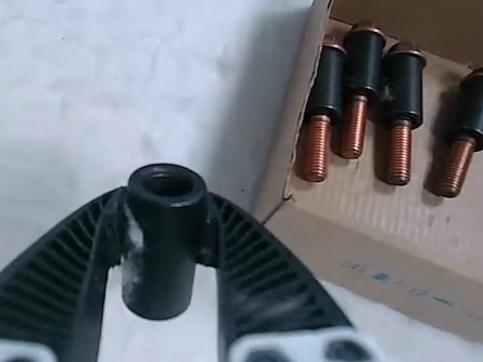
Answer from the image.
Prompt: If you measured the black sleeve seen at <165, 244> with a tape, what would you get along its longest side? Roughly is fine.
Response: around 4 centimetres

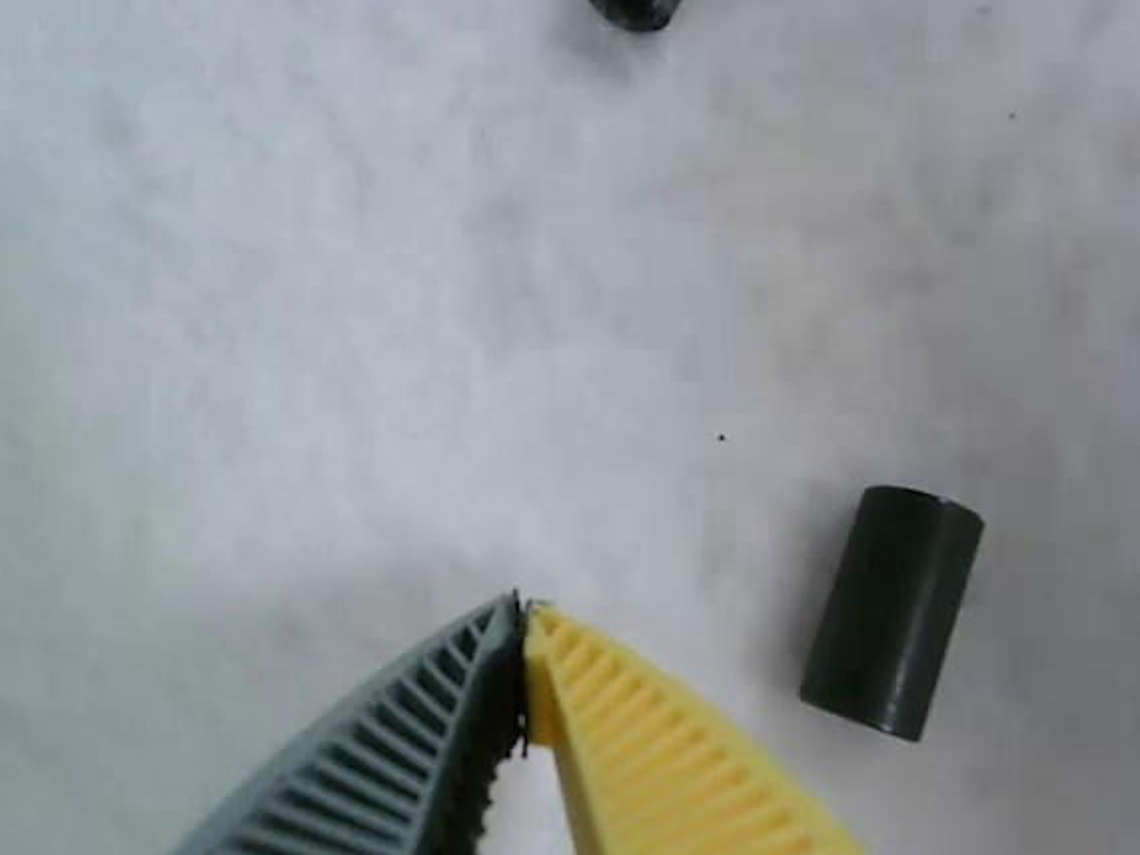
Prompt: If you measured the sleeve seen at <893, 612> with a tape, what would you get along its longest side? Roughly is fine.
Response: around 3 centimetres

